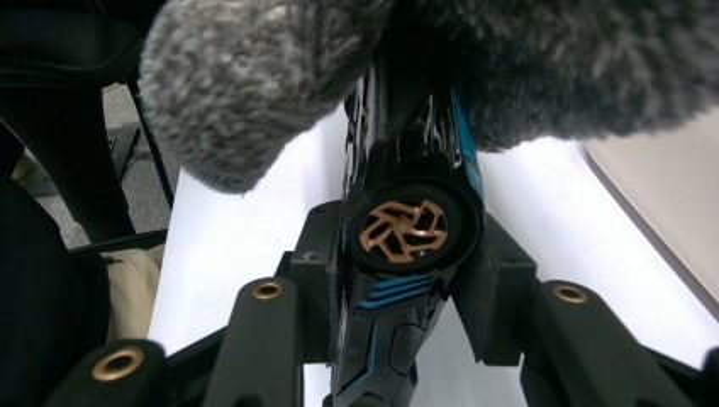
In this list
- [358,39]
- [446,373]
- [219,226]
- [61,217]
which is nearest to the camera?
[358,39]

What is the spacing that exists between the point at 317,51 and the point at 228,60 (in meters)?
0.017

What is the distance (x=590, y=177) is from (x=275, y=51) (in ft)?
0.851

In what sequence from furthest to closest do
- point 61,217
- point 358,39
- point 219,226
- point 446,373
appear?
point 61,217, point 219,226, point 446,373, point 358,39

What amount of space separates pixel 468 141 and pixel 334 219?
0.121 feet

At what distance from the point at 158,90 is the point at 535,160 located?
0.256 metres

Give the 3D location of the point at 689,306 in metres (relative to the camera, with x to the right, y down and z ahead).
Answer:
(0.174, 0.054, 0.193)

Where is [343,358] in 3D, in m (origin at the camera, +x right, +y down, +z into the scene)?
(-0.004, 0.038, 0.089)

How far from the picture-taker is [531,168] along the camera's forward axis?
26.0cm

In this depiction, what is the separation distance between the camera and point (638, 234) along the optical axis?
22.3 cm

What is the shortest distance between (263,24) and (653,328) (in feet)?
0.744

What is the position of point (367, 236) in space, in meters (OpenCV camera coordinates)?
(0.002, 0.007, 0.073)

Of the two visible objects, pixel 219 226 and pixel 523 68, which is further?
pixel 219 226

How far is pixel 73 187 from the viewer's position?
1.393 ft

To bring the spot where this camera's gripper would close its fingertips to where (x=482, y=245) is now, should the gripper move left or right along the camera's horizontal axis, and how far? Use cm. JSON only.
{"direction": "right", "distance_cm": 1.7}

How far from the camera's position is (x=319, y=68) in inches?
2.48

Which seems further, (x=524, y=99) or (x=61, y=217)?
(x=61, y=217)

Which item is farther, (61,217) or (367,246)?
(61,217)

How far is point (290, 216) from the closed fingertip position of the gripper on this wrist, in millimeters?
133

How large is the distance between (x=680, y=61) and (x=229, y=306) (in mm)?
199

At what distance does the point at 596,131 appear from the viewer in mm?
71

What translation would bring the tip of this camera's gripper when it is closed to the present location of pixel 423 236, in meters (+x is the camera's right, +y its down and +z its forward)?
(0.004, 0.000, -0.039)

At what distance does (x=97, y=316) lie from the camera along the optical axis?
278 millimetres

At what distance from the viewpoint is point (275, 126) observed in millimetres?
70

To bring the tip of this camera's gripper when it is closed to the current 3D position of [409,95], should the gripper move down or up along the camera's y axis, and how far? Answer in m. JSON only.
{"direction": "up", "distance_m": 0.027}

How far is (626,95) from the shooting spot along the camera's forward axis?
60 millimetres

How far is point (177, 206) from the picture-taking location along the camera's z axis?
0.240m
